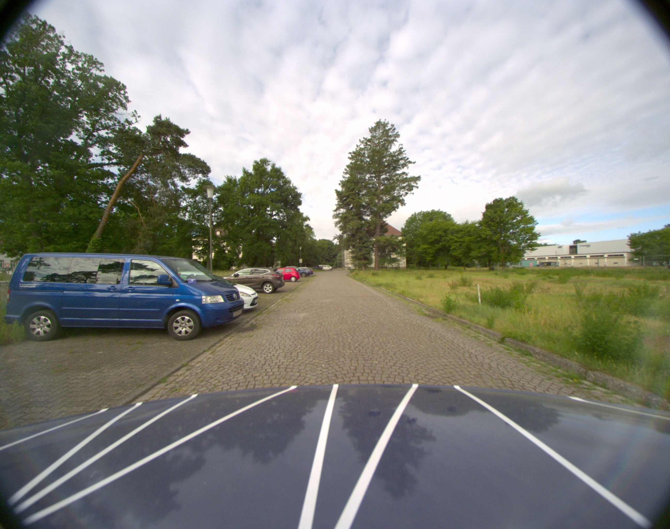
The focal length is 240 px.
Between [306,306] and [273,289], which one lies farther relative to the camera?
[273,289]

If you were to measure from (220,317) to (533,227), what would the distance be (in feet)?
133

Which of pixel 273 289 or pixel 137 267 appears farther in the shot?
pixel 273 289

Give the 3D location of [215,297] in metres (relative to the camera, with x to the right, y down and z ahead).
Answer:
(-2.85, 0.73, 5.53)

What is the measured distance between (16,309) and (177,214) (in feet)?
150

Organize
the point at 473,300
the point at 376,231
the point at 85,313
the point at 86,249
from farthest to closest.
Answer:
the point at 376,231, the point at 86,249, the point at 473,300, the point at 85,313

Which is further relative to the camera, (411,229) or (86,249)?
(411,229)

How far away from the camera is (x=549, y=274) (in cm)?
2292

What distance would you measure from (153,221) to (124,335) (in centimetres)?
3033

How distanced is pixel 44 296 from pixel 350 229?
143 ft

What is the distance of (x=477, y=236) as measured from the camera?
128 feet

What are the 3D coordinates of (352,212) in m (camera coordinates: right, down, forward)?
(3.18, -10.64, 46.13)

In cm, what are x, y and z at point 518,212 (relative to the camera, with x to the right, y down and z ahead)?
(2588, -775, 3333)

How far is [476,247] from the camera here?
38642mm

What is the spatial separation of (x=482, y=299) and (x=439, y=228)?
4569 centimetres

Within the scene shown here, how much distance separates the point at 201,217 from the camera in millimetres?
41127

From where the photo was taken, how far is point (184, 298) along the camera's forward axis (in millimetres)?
5160

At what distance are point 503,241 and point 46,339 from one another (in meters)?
43.4

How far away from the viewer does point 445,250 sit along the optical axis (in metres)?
52.4

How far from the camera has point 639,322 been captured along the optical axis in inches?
234

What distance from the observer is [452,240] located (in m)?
45.9

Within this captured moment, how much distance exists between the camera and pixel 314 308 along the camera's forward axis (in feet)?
30.9

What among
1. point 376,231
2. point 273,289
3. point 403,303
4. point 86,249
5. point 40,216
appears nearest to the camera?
point 403,303
